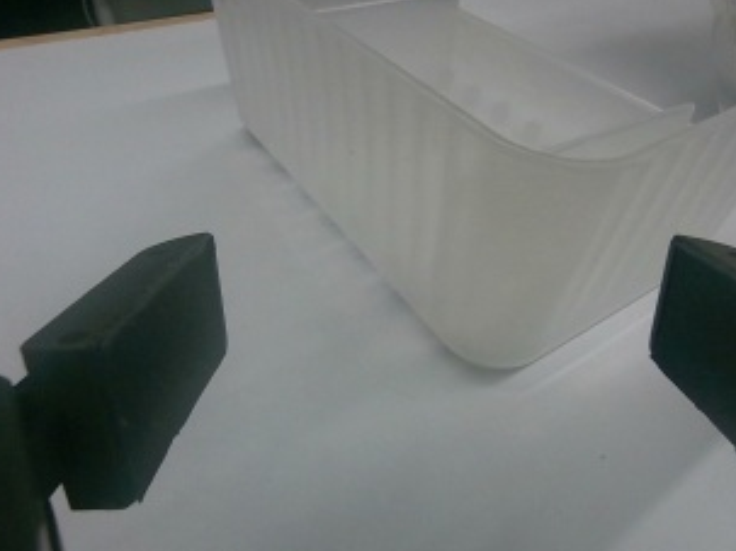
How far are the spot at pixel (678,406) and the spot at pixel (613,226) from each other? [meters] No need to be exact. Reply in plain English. The direct distance between the spot at pixel (678,406) and the spot at pixel (613,226) works out to 0.08 meters.
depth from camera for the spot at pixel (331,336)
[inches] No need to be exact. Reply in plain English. The z-distance from the camera to the spot at pixel (331,336) is 8 inches.
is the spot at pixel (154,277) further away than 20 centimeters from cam no
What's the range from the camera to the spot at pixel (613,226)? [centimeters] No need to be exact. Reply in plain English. The depth of the spot at pixel (613,226) is 14 centimeters.
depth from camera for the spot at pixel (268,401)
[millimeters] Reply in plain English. The estimated depth of the spot at pixel (268,401) from the camera is 177 millimeters.
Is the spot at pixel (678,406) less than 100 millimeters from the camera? no
